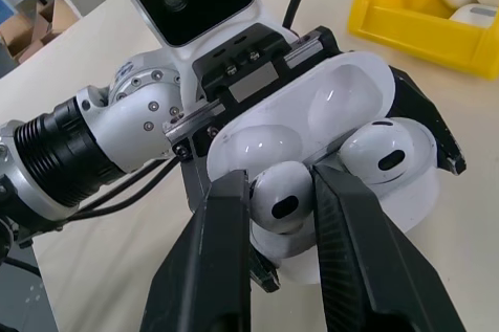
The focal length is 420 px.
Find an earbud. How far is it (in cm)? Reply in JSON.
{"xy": [282, 189], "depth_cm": 10.3}
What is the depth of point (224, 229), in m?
0.07
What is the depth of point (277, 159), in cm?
11.0
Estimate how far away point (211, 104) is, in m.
0.16
